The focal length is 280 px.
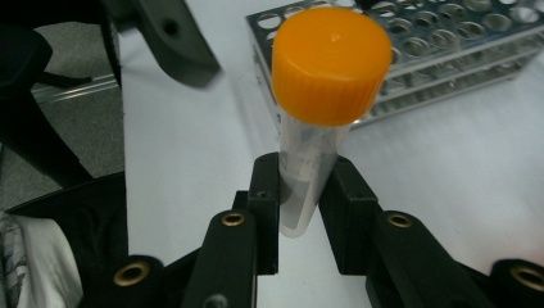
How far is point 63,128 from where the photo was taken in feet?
3.723

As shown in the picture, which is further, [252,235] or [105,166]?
[105,166]

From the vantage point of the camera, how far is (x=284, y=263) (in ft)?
0.709

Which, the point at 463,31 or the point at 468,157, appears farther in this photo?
the point at 468,157

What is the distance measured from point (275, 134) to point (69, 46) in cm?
157.5

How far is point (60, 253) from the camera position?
1.049ft

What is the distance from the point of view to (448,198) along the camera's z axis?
0.230 m

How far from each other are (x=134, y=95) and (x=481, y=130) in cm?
35.1

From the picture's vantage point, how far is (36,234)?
1.062 ft

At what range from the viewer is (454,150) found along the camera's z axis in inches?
9.79

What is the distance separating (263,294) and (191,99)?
20.2cm

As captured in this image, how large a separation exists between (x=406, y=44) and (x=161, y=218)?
0.245 m

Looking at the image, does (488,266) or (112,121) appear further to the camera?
(112,121)

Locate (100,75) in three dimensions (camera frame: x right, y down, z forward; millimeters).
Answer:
(-779, -359, 1262)

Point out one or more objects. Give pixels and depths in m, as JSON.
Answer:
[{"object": "metal rack", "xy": [411, 44], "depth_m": 0.214}, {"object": "orange screw cap", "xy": [332, 62], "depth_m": 0.039}]

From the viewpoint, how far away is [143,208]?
0.805ft

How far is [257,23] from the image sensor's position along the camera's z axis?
0.233 m

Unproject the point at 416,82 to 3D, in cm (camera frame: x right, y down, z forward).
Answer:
(12.2, -6.0, 23.3)
